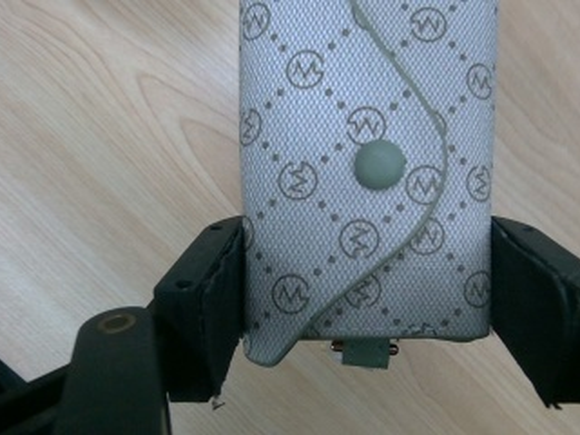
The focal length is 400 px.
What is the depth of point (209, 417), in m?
0.18
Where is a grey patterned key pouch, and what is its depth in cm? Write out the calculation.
Pixel: (367, 173)
Edge pixels: (243, 183), (490, 183)
Size in the image = 490 - 243 = 247 px
Physical size ≈ 5.5 cm
Distance from the camera = focal length * physical size / size in the image = 400 * 5.5 / 247 = 8.9 cm
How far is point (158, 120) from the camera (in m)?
0.18
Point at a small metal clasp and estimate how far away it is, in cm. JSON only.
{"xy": [363, 350], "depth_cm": 9.1}
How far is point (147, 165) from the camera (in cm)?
18.2
